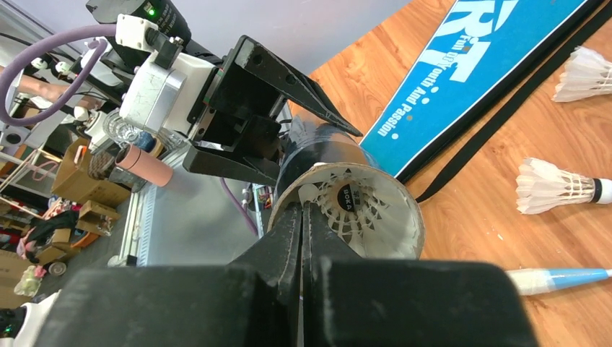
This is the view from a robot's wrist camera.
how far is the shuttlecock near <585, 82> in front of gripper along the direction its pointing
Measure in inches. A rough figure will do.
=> 9 in from the fingertips.
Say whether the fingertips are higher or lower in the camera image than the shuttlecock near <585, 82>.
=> In the camera image, the fingertips appear lower than the shuttlecock near <585, 82>.
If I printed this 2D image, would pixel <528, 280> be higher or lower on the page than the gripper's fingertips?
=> Pixel <528, 280> is lower in the 2D image.
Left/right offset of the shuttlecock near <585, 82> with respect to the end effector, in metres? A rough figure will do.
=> For the shuttlecock near <585, 82>: 0.33 m right.
